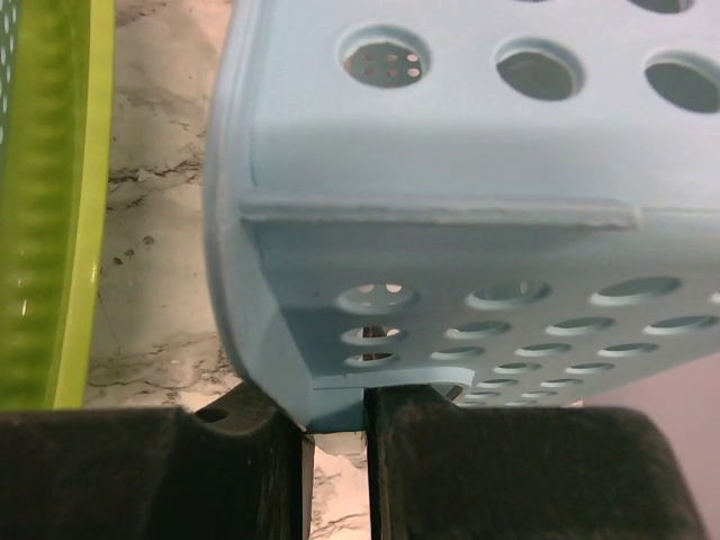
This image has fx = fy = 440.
Q: Who's closer to the camera, the spot at pixel (x=593, y=223) or the spot at pixel (x=138, y=242)?
A: The spot at pixel (x=593, y=223).
Q: The spot at pixel (x=567, y=365) is it farther from camera than the spot at pixel (x=162, y=361)?
A: No.
Q: How far does the spot at pixel (x=596, y=510) lie from the point of view of this shot?
A: 29 mm.
Q: Estimate how far from the lens the spot at pixel (x=182, y=106) is.
A: 263 mm.
Q: please estimate depth for the spot at pixel (x=106, y=296)
A: 231 mm.
